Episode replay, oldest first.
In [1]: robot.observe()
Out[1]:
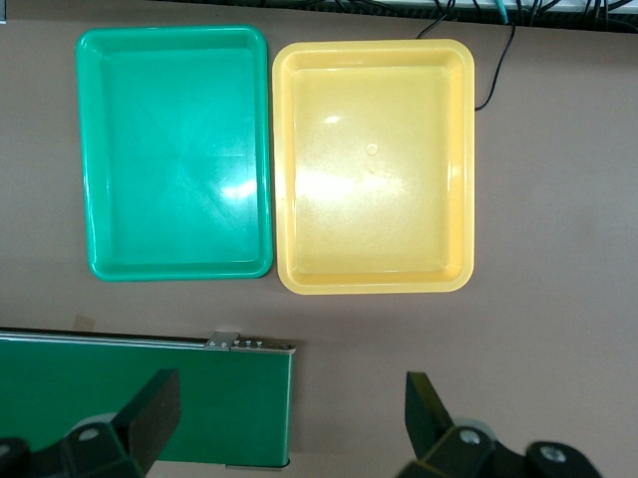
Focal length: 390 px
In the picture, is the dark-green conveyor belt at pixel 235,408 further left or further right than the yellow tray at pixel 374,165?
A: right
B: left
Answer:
B
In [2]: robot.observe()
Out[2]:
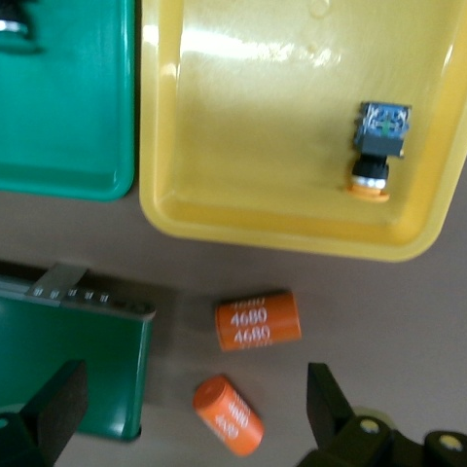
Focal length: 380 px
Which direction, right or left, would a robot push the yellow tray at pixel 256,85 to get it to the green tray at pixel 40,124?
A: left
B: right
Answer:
A
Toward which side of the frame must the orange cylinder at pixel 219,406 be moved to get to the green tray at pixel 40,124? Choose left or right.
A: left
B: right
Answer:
A
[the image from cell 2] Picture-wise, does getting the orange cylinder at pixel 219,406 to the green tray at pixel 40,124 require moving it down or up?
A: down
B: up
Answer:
B
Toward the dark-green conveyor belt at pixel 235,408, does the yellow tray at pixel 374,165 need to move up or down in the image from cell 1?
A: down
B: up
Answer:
A
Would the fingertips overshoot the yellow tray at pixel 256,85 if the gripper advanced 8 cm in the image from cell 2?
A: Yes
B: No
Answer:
B
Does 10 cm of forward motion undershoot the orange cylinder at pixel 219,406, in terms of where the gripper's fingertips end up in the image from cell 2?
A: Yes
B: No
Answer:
A
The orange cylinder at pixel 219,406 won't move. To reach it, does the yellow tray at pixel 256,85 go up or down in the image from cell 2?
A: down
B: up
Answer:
A
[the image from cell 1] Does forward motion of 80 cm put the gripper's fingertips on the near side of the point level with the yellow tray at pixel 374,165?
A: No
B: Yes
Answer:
A
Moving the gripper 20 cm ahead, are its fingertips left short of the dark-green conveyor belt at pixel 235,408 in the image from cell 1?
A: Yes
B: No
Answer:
A
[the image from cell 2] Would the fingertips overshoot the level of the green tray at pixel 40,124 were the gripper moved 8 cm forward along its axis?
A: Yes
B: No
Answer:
B
